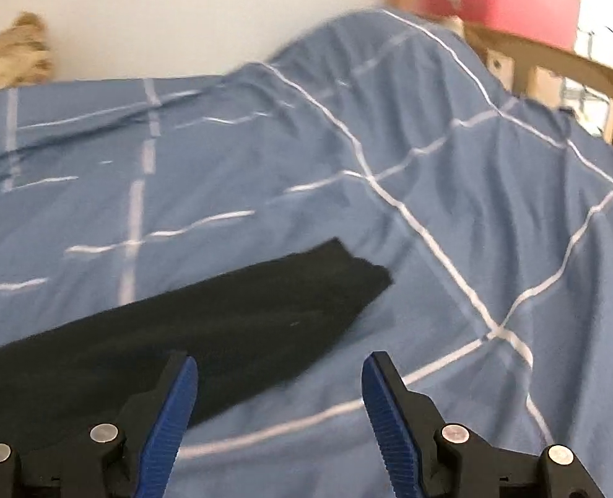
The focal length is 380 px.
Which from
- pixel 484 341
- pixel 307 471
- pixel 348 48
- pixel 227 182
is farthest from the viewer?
pixel 348 48

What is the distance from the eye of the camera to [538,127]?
554mm

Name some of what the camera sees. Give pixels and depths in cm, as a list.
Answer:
- duvet (451, 304): 33.2 cm

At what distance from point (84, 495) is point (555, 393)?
30.0 cm

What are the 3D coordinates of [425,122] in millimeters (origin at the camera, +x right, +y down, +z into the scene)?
(199, -208, 592)

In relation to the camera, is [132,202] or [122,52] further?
[122,52]

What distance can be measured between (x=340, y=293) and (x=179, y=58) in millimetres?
961

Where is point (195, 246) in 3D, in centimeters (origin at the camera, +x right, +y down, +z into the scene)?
(-12.8, -0.3, 43.1)

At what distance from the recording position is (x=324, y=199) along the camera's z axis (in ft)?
1.56

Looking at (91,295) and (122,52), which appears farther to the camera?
(122,52)

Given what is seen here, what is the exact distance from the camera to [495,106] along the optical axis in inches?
24.46

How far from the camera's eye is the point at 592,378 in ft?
0.73

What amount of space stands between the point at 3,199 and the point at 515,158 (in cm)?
85.4

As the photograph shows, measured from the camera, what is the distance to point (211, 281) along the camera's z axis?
1.181 feet

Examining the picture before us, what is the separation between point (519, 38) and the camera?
63.7cm

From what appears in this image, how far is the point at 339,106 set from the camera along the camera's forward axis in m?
0.68

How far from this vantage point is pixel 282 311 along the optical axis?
0.32m

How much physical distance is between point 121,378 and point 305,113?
55.3cm
